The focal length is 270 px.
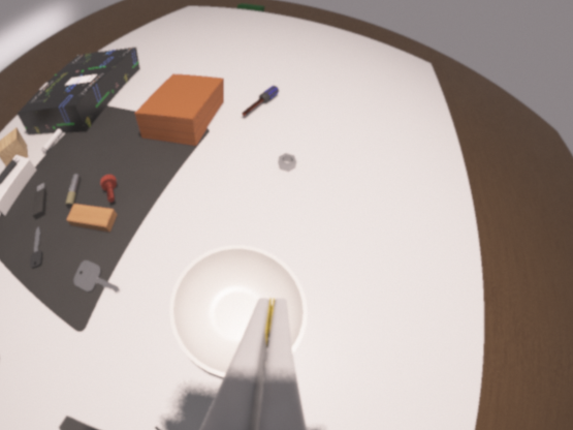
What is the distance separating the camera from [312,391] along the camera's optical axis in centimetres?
18.2

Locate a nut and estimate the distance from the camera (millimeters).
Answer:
(287, 159), 313 millimeters

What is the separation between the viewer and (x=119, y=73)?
13.89 inches

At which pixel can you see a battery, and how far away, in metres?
(72,190), 0.242 metres

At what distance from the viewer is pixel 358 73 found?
49.7cm

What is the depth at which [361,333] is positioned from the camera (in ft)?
0.70

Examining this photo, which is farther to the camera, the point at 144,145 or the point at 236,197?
the point at 144,145

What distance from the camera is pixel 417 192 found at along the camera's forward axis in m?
0.32

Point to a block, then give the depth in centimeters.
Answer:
[92, 217], 22.5 centimeters

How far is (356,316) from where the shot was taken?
0.22 m

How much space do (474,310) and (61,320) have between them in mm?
432

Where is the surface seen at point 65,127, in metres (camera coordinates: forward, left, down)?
(0.297, 0.340, -0.137)

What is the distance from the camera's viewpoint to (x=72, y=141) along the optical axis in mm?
297

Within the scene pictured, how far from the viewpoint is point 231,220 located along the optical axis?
10.27 inches

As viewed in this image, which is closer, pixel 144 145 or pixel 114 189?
pixel 114 189

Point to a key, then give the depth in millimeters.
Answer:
(91, 277), 202 millimeters

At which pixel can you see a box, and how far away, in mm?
[181, 109], 284 mm

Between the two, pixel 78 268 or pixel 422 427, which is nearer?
pixel 422 427

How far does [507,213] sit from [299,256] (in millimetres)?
1793

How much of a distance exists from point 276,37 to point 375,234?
0.55 m

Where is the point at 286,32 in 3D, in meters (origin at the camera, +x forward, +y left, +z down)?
(0.594, 0.006, -0.483)

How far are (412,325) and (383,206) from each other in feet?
0.46
